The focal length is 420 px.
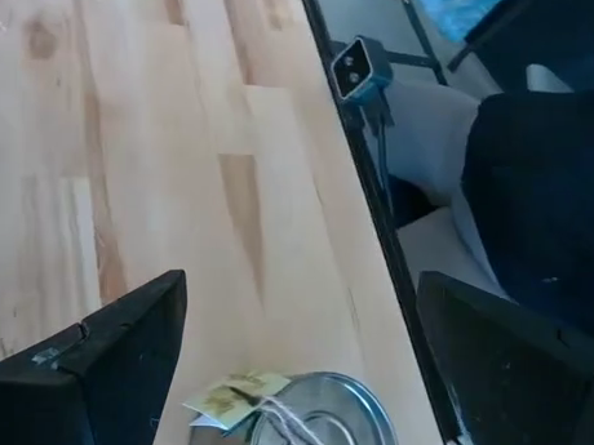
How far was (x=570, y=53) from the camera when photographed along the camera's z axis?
2044 millimetres

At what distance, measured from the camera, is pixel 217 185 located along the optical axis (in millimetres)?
313

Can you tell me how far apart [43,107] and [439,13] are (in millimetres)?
2523

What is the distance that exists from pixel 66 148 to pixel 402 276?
0.920 feet

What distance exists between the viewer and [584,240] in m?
0.594

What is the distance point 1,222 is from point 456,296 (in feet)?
0.825

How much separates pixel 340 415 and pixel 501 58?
8.180 ft

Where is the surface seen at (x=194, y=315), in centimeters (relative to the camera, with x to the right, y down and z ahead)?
(-6.7, 6.1, 26.8)

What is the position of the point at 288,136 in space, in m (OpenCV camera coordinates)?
(-0.008, -0.075, 0.367)

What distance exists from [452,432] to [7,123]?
390mm

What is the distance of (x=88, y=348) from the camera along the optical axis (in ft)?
0.204

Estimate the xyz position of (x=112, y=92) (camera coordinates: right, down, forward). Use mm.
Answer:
(-136, -97, 300)

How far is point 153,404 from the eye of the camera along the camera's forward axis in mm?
82

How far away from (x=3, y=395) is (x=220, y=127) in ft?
1.021

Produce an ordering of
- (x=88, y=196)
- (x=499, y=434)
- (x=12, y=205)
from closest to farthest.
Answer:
1. (x=499, y=434)
2. (x=12, y=205)
3. (x=88, y=196)

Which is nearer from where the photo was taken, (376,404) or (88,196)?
(376,404)

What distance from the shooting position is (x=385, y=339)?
33.5 cm

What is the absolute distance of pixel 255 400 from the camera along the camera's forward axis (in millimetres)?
177

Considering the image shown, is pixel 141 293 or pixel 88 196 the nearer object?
pixel 141 293

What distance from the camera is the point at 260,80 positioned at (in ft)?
1.233

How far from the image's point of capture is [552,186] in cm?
63.4

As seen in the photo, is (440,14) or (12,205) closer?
(12,205)

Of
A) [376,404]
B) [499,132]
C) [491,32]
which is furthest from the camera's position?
[491,32]
